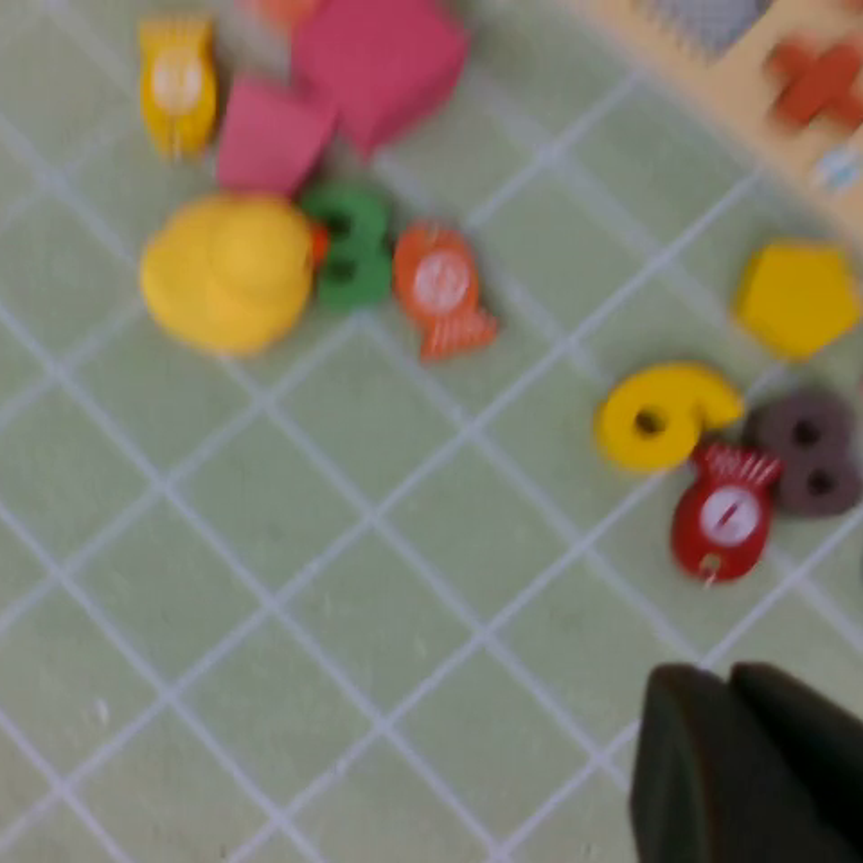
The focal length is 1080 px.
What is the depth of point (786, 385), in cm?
33.4
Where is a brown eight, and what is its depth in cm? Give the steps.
Location: (804, 450)
Edge pixels: (781, 392), (840, 513)
Size in pixels = sqrt((840 - 781)^2 + (513 - 392)^2) = 135 px
True size: about 3.9 cm
Distance = focal length * true size / size in pixels = 1080 * 3.9 / 135 = 31.2 cm
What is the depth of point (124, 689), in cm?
32.2
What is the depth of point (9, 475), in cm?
32.7
